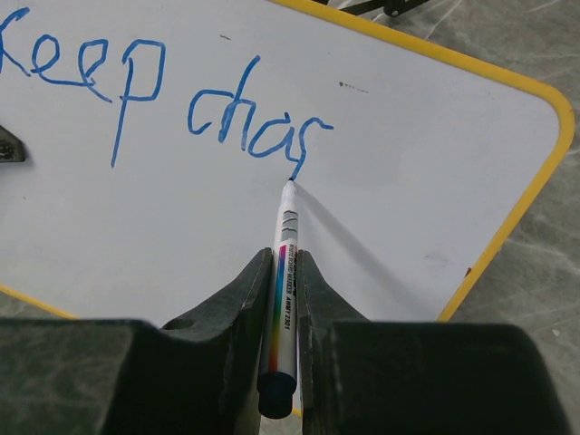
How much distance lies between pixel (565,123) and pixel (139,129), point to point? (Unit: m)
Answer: It's about 0.223 m.
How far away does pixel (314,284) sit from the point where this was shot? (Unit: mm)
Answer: I'd say 109 mm.
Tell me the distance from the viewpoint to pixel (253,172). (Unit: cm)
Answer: 20.6 cm or so.
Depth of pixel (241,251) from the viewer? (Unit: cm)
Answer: It's about 23.1 cm away.
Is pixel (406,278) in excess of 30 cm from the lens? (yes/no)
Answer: No.
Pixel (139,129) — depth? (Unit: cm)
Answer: It's 21.2 cm away.
